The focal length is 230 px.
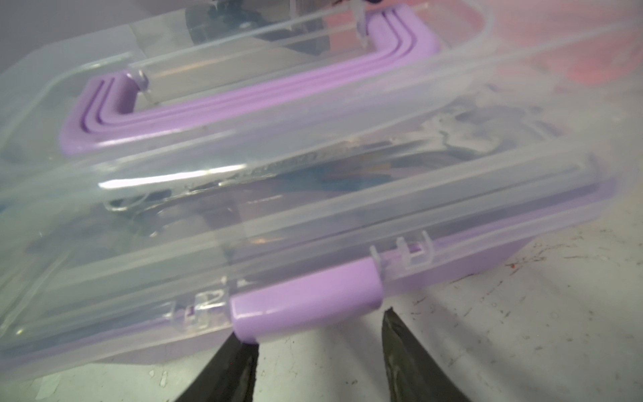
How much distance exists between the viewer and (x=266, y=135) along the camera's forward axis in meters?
0.07

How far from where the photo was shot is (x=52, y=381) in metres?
0.14

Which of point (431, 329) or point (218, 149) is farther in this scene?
point (431, 329)

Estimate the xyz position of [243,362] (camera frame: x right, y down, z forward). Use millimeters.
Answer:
(-25, 53, 78)

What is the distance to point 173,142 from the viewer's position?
2.74 inches

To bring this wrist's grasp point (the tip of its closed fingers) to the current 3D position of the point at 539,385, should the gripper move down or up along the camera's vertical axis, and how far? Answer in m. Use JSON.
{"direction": "down", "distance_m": 0.037}

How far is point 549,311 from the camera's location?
0.13 meters

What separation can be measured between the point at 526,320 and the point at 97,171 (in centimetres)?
20.9

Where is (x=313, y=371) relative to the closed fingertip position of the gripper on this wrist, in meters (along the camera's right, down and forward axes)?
(-0.003, 0.041, 0.033)

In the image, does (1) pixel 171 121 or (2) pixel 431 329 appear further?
(2) pixel 431 329

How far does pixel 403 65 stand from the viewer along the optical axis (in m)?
0.07

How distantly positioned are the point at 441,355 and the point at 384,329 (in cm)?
6.2

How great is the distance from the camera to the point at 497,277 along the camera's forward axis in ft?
0.47

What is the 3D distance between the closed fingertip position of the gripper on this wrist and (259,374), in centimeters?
6.7

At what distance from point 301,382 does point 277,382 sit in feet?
0.04

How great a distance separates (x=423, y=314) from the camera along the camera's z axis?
5.38 inches

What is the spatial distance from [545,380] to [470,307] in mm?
40

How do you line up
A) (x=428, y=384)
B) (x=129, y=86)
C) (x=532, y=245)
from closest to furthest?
(x=428, y=384)
(x=129, y=86)
(x=532, y=245)

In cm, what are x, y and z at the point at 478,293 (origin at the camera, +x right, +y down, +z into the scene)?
(9.9, 5.5, 13.9)

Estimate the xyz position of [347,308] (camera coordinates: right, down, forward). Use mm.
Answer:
(10, 33, 74)

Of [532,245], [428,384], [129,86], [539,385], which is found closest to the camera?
[428,384]

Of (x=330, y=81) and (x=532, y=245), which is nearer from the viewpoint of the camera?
(x=330, y=81)

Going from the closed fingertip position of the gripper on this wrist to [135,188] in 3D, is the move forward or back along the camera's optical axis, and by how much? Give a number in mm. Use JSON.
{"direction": "back", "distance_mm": 26}

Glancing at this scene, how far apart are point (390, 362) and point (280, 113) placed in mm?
93

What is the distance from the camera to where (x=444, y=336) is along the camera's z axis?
0.422ft

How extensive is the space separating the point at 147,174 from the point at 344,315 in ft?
0.25

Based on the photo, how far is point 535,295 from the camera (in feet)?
0.44
